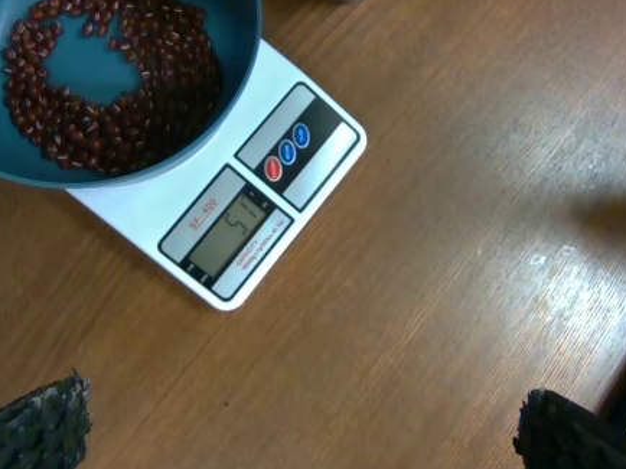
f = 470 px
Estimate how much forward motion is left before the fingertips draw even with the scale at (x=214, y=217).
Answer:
19.6cm
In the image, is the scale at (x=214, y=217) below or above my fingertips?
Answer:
Above
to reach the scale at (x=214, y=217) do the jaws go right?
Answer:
No
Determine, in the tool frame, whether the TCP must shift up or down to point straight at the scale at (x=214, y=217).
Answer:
Down
